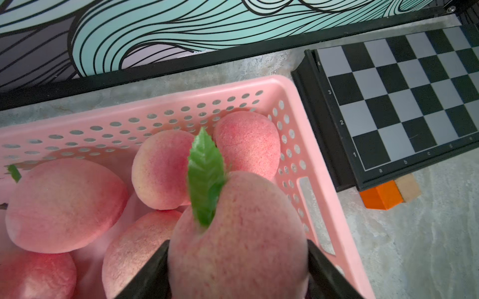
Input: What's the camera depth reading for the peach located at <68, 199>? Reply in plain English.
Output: Approximately 5.1 inches.
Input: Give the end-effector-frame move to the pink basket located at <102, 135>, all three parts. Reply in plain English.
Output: Move 4.9 inches left, 1.2 inches up and 3.3 inches forward.
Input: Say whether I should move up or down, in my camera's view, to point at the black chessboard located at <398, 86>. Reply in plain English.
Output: That's a move up.
